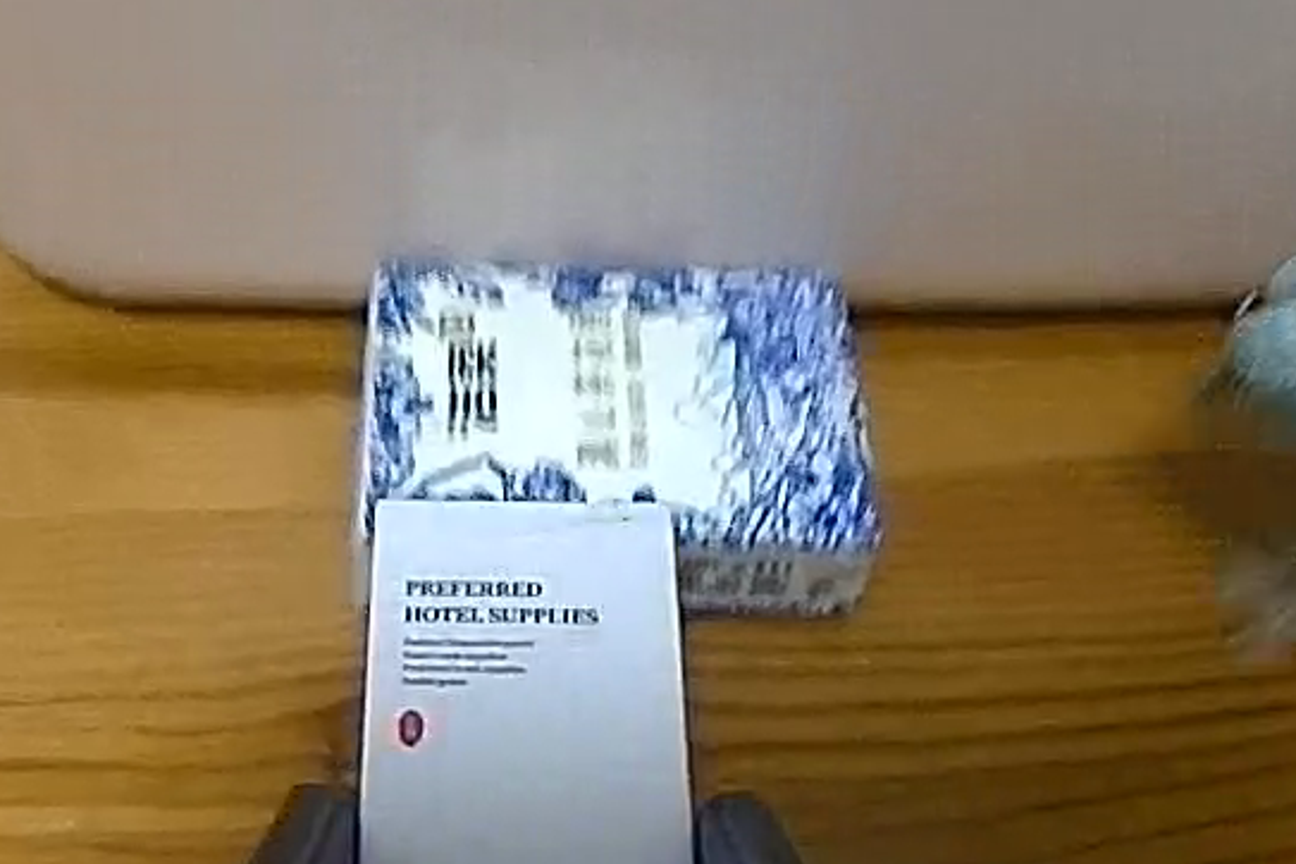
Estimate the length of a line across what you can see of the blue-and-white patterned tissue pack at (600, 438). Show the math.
Real size ≈ 6.2 cm
Opposite edges: (363, 433), (867, 444)
Size in the image = √((867 − 363)² + (444 − 433)²) = 504 px
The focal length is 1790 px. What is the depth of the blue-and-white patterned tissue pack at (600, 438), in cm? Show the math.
Distance = focal length × real size / size in the image = 1790 × 6.2 / 504 = 22.0 cm
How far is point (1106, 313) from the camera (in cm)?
26.7
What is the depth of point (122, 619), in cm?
22.6
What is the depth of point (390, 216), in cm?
23.7
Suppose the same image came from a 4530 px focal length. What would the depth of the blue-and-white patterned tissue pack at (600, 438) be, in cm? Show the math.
Distance = focal length × real size / size in the image = 4530 × 6.2 / 504 = 55.7 cm
